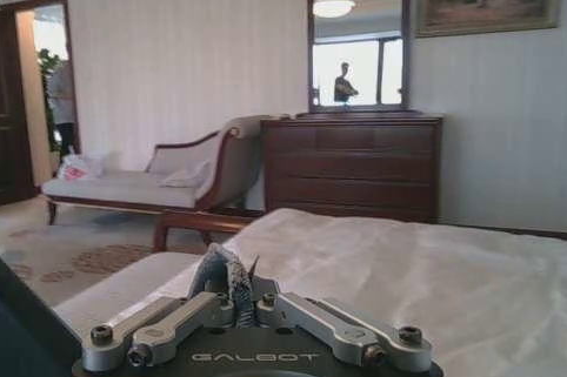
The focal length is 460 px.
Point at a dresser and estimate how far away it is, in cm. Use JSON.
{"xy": [369, 166], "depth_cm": 294.7}
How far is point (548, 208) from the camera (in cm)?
295.5
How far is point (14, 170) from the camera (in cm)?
482.4
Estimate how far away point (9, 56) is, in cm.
471.0
